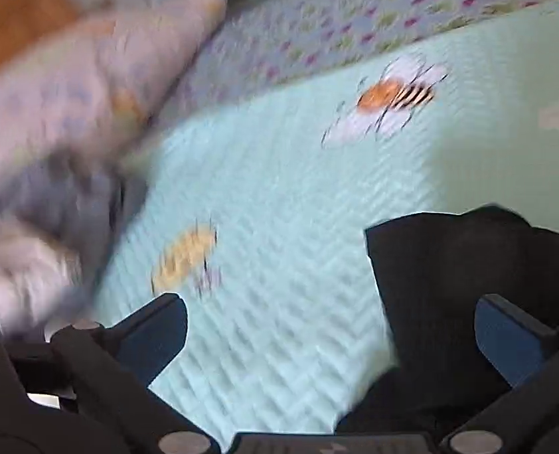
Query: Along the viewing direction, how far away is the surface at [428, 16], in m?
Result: 0.758 m
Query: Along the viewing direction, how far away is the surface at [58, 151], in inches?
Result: 28.5 in
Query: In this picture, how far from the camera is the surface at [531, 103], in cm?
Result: 44.7 cm
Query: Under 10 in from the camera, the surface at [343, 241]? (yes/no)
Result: no
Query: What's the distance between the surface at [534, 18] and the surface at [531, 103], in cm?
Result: 22.3 cm
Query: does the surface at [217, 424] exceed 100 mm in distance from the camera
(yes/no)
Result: yes
